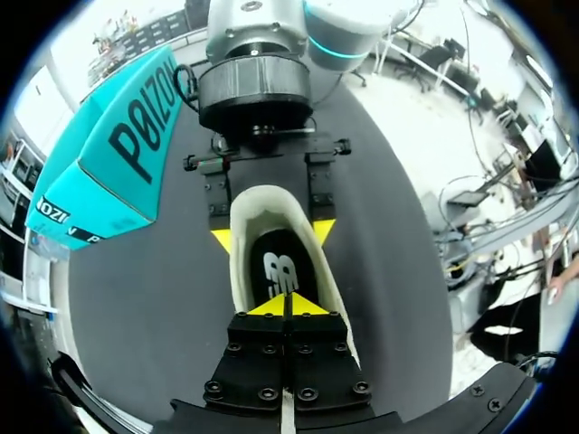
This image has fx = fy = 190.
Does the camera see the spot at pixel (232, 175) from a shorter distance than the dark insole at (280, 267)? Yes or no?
no
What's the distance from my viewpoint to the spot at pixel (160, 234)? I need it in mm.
~223mm
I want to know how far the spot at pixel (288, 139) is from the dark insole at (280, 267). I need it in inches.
~4.4in
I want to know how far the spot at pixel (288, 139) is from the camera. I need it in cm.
~14.0cm
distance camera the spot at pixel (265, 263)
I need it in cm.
~17.6cm
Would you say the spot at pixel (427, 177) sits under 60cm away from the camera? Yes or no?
no
